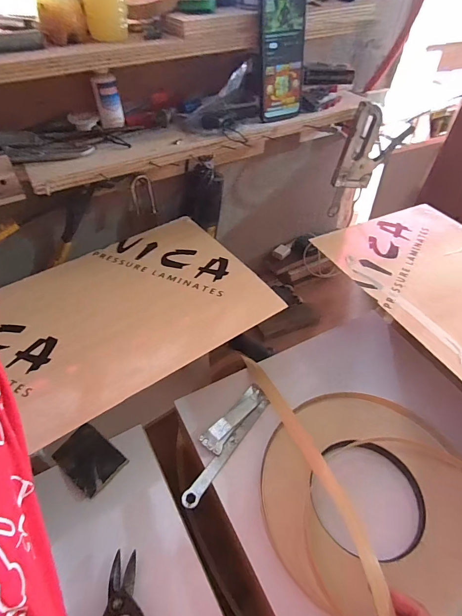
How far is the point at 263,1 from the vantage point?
1.663 feet

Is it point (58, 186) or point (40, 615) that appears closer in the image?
point (40, 615)

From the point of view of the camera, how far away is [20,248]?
25.40 inches

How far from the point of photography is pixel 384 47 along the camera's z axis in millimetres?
814

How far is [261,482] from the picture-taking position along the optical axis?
480mm

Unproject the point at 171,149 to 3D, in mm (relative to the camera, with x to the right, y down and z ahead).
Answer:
(-91, -236, 528)

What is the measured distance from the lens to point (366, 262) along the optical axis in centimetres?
60.5

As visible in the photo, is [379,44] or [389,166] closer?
[379,44]

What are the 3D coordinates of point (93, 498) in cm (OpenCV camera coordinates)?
(-19.5, 27.2, 47.1)

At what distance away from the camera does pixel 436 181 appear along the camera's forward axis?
36.34 inches

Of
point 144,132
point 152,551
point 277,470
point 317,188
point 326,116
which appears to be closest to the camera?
point 152,551

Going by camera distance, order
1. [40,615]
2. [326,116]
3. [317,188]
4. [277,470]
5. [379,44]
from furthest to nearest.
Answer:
[317,188] → [379,44] → [326,116] → [277,470] → [40,615]

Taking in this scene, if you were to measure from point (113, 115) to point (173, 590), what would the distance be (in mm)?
681

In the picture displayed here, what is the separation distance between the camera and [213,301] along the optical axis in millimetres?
549

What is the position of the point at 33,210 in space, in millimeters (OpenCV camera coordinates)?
(-329, -161, 572)

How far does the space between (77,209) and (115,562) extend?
561 mm

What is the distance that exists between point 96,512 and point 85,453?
0.296 ft

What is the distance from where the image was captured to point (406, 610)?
0.347 meters

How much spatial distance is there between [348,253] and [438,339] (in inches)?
8.05

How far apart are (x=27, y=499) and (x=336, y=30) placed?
76.1cm

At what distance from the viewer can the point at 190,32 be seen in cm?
49.0

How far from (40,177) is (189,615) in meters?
0.584

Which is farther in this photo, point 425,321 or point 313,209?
point 313,209
